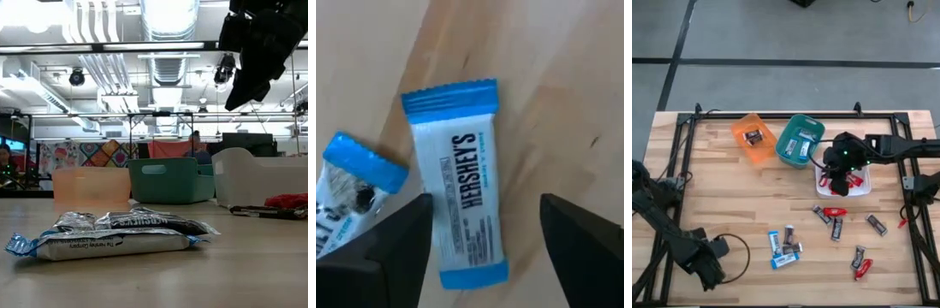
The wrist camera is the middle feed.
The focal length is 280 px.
Q1. Measure the sideways offset of the blue-and-white bar at (465, 184) from the jaws. (Unit: inches) Format: JSON Positive means right.
A1. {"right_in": -0.3}

Q2. If I want the jaws centered on the blue-and-white bar at (465, 184) vertically in the wrist view, how far up or down do I go? (Unit: inches) Format: JSON Positive means down.
A2. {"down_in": -0.3}

